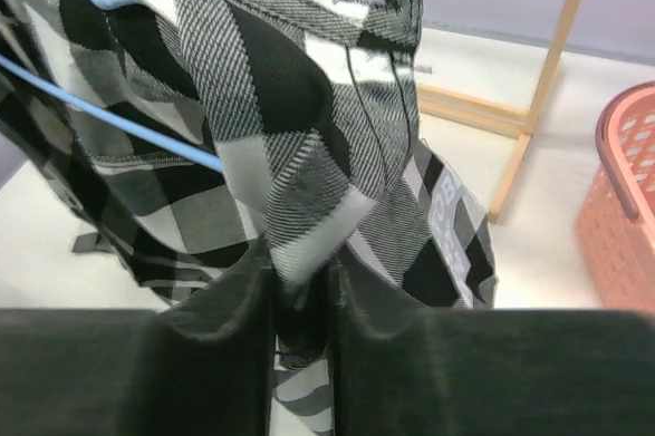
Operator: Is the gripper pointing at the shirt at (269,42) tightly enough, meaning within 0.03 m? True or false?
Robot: False.
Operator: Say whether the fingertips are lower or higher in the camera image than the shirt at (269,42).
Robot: Lower.
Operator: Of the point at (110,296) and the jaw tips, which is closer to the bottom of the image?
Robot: The point at (110,296).
